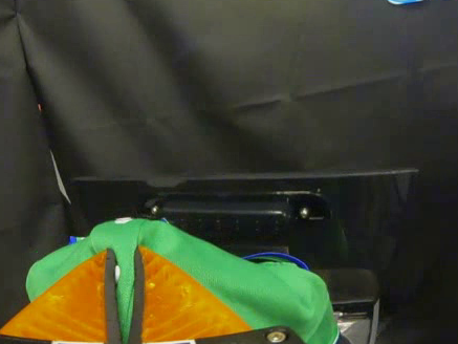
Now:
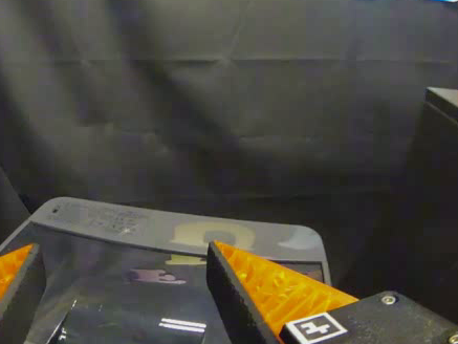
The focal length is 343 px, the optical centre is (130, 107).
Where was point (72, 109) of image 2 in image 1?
[150, 165]
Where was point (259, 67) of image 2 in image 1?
[324, 99]
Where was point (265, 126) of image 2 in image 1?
[339, 156]
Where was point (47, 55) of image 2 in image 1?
[116, 116]
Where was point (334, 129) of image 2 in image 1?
[406, 148]
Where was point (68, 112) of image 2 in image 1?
[146, 168]
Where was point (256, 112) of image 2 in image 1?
[328, 144]
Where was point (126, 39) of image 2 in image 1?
[189, 91]
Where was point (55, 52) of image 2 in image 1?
[123, 114]
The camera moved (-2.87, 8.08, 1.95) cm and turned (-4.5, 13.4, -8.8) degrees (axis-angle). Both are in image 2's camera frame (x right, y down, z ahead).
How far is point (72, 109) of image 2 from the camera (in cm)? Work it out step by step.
Same point in image 1: (150, 165)
Lens distortion: too large to triangulate
Depth ~ 79.9 cm
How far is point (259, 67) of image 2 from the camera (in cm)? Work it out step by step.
Same point in image 1: (324, 99)
Lens distortion: too large to triangulate
Depth ~ 74.1 cm
